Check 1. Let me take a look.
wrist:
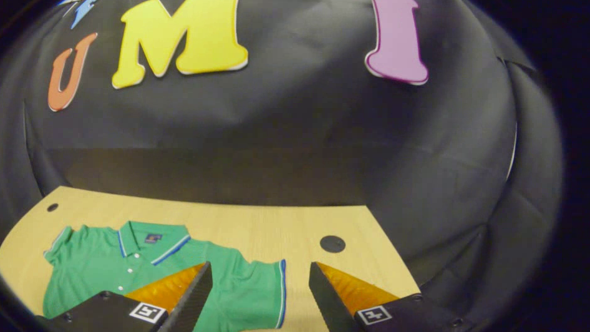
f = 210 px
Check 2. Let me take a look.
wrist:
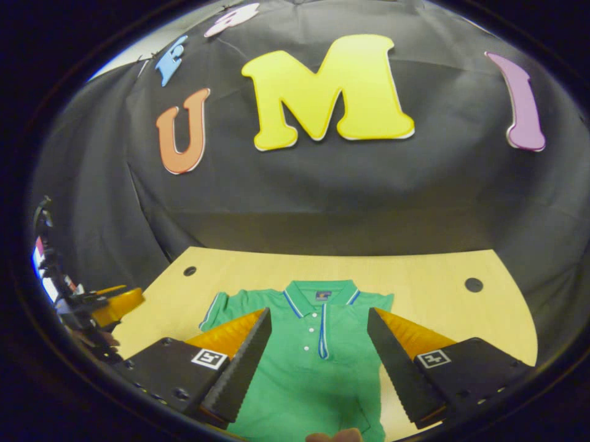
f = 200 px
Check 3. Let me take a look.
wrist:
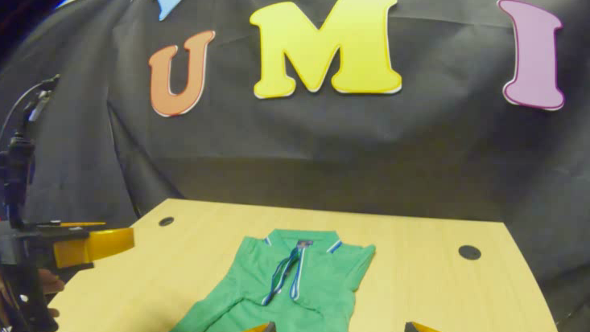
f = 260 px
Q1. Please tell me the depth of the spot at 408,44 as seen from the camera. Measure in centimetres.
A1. 44.4 cm.

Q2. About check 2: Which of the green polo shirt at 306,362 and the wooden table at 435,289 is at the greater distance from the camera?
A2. The wooden table.

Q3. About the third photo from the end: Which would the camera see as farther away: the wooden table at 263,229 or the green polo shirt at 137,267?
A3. The wooden table.

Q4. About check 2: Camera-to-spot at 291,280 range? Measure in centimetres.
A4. 49.4 cm.

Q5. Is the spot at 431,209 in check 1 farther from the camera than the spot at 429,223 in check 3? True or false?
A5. False.

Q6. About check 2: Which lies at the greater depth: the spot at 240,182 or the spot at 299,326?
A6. The spot at 240,182.

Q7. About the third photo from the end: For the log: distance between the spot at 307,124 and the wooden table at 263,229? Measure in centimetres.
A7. 26.7 cm.

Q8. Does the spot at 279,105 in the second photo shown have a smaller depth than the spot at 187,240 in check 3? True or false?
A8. True.

